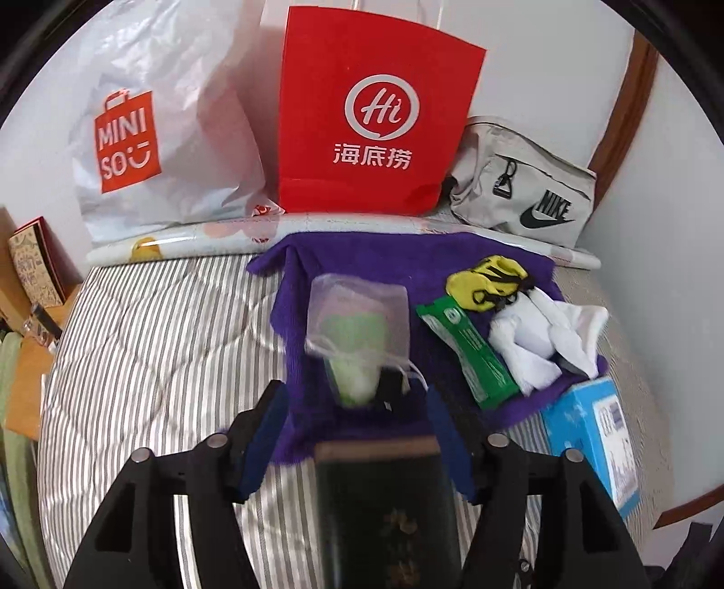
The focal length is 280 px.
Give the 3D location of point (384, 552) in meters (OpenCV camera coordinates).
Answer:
(0.014, 0.121, 0.103)

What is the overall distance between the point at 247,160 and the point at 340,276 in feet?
0.583

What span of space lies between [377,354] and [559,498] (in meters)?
0.160

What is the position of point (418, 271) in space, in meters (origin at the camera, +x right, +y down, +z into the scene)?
(0.069, -0.050, 0.307)

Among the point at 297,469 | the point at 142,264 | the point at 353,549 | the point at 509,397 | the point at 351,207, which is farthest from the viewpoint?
the point at 351,207

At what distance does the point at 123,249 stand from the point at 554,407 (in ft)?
1.629

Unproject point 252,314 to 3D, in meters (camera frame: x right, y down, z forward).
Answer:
(-0.099, -0.001, 0.249)

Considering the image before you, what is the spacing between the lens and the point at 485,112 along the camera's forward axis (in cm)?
35.1

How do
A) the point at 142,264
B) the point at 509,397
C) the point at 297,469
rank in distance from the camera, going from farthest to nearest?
the point at 142,264
the point at 509,397
the point at 297,469

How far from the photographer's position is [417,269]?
0.307 m

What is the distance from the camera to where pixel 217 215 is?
0.264 m

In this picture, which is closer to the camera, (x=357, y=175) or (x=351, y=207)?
(x=357, y=175)

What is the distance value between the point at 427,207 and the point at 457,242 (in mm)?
101

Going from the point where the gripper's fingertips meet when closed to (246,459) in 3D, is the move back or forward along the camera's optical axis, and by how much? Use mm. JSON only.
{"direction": "back", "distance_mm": 62}

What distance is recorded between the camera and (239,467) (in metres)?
0.066

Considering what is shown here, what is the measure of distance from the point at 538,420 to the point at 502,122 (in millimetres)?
394

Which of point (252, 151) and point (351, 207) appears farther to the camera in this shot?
point (351, 207)

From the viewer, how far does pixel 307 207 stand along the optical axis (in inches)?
13.64

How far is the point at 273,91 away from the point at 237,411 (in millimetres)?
337

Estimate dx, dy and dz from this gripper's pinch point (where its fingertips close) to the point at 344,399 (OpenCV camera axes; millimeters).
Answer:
(-9, 24, 56)

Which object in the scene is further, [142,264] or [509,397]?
[142,264]

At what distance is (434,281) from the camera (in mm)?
308

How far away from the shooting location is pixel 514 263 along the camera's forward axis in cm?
28.8

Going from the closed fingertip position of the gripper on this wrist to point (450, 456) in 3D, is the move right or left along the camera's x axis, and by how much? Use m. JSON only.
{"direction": "right", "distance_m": 0.031}

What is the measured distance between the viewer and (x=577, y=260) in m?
0.405

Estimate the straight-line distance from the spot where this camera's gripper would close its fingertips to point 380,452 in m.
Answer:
0.043

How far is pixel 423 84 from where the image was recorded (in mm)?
224
